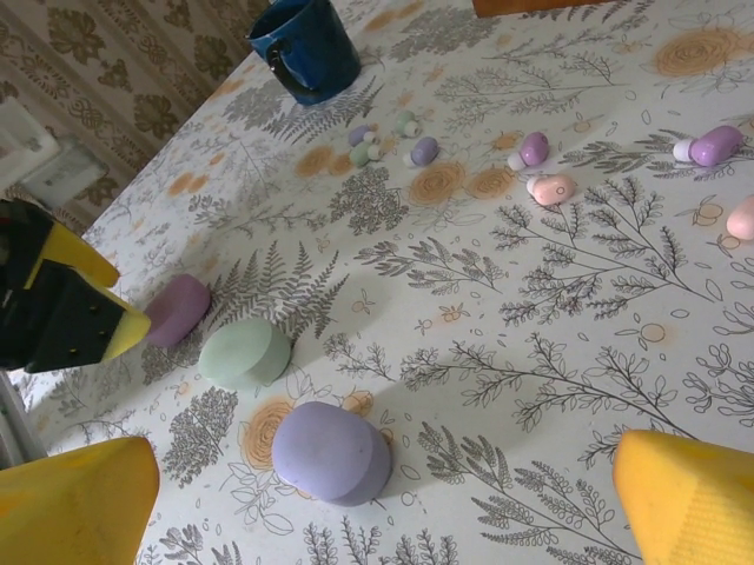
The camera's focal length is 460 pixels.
Q1. Going sideways, which direction moves the gripper away from the green case located at x=244, y=351: right or left?
A1. right

Q2. Does shifting the gripper leftward increase its distance from the lilac case located at x=330, y=453?
A2. nope

Q3. Regarding the picture, is the lilac case located at x=330, y=453 down or up from the green case located at x=244, y=351?
A3. down

